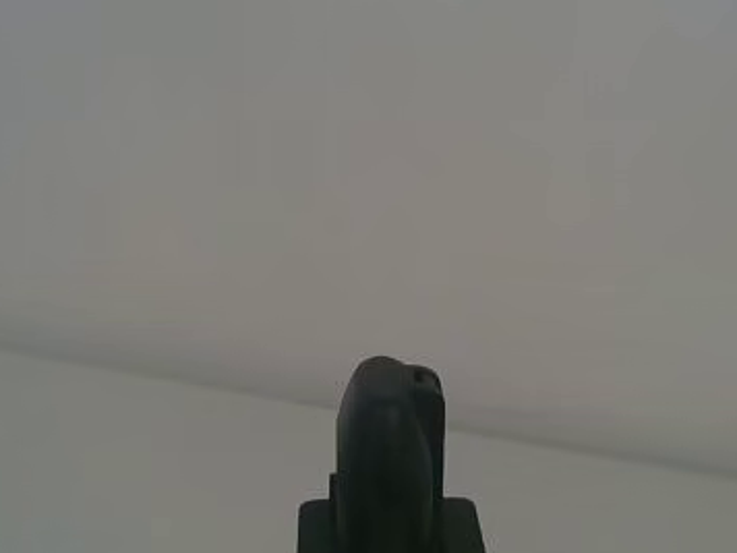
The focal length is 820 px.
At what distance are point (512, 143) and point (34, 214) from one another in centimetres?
33.3

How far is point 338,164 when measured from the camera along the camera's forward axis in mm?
473

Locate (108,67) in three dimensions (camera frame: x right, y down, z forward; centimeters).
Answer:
(-15.9, -12.7, 50.8)

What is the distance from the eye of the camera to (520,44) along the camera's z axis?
0.421 metres

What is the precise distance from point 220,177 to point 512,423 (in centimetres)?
23.0

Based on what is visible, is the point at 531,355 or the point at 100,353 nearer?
the point at 531,355

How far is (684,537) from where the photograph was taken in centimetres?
37.1

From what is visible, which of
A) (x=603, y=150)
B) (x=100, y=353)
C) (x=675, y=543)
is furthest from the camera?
(x=100, y=353)

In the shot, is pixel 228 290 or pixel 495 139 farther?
pixel 228 290

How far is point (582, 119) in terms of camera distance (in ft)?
1.381

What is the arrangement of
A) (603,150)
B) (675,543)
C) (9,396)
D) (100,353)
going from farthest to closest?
(100,353) → (9,396) → (603,150) → (675,543)

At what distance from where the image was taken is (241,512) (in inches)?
14.48

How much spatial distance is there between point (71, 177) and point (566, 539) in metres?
0.384

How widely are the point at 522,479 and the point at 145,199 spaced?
29.2cm

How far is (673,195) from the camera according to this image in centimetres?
41.5

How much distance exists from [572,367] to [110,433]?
0.867ft

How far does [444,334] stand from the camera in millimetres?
481

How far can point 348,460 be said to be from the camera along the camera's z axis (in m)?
0.146

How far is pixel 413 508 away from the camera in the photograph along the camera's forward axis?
5.74 inches

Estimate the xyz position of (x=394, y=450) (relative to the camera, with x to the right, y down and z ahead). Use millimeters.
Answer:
(5, 31, 144)

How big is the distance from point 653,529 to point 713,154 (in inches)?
7.16

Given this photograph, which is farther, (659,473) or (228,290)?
(228,290)

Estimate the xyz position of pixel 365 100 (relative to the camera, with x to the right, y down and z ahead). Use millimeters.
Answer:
(-2, -95, 457)
